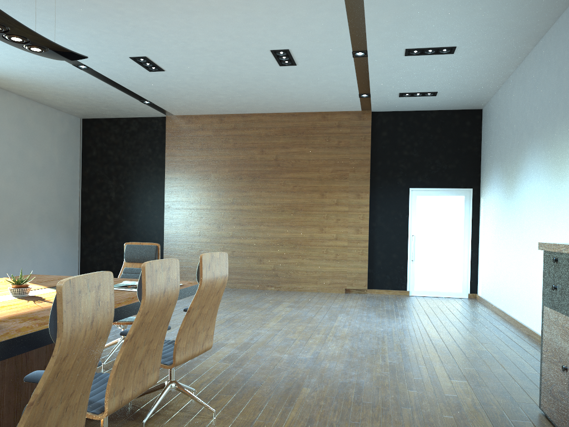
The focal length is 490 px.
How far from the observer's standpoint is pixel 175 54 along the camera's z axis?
22.8 feet

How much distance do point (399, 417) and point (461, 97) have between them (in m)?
7.00

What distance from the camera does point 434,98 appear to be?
352 inches

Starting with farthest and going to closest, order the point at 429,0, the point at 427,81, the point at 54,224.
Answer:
1. the point at 54,224
2. the point at 427,81
3. the point at 429,0

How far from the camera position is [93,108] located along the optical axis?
33.5 feet

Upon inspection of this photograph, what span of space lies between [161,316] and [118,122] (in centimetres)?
953

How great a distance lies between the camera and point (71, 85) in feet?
28.1

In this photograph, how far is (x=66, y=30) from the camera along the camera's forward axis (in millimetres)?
6150

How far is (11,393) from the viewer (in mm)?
3009

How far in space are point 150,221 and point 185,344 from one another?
8129mm

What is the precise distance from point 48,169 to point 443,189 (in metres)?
8.06

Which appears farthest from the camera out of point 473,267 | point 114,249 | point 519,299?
point 114,249

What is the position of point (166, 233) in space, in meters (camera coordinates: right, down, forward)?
(-2.59, -0.07, 10.79)

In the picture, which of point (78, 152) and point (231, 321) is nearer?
point (231, 321)

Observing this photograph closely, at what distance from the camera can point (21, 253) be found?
9.51 metres

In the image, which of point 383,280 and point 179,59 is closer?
point 179,59

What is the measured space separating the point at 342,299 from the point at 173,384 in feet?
19.7

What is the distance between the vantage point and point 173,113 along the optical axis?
10.5m

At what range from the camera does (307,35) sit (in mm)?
6163

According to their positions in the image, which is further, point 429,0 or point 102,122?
point 102,122

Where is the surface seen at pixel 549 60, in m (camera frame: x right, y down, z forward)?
(3.11, -2.06, 5.78)

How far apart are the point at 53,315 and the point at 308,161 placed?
29.3 feet

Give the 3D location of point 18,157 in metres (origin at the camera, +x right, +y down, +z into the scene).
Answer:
(-5.06, -1.50, 9.34)
